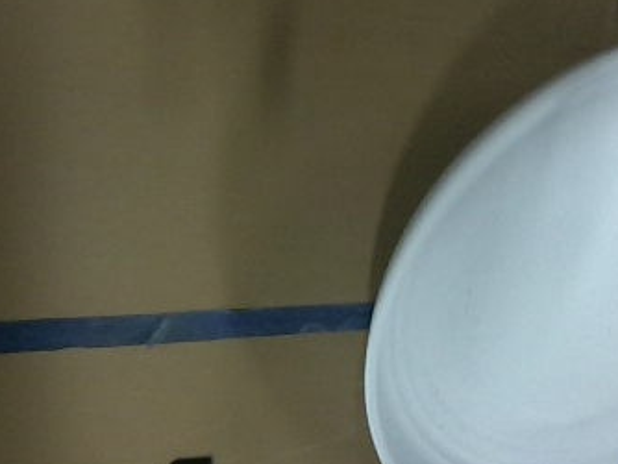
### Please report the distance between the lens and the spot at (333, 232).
~26.0 centimetres

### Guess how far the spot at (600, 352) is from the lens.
~31.6 centimetres

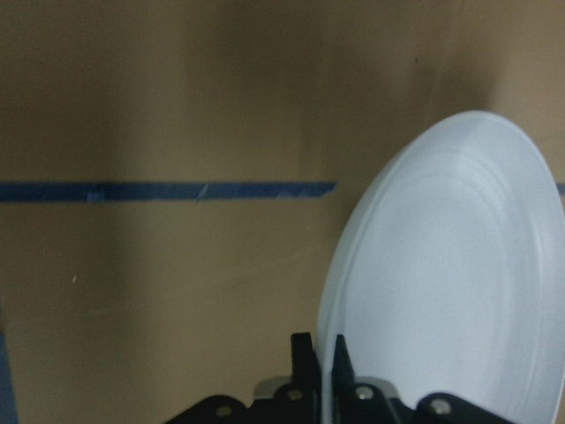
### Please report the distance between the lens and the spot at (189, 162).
~21.0 centimetres

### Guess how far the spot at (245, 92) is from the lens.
~20.4 centimetres

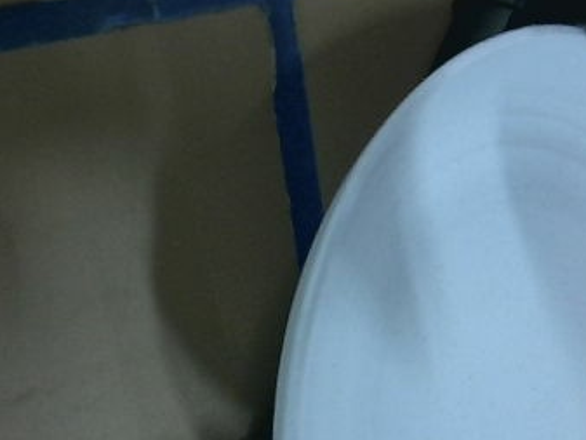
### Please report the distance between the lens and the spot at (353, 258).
~18.6 centimetres

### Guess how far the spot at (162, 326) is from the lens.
~21.5 centimetres

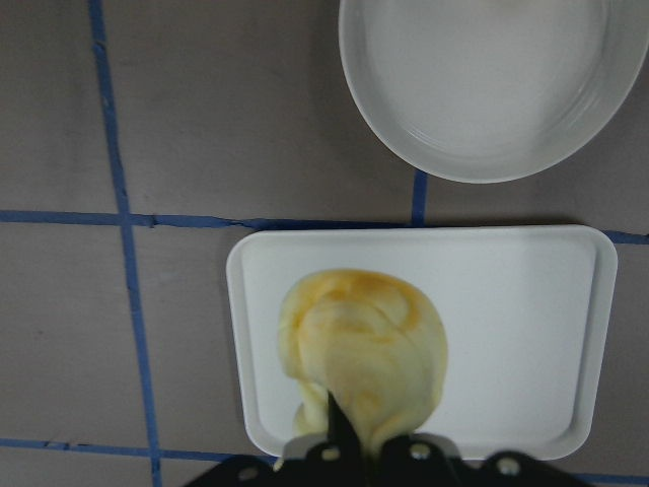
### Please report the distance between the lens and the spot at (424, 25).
~32.3 centimetres

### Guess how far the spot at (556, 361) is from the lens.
~40.0 centimetres

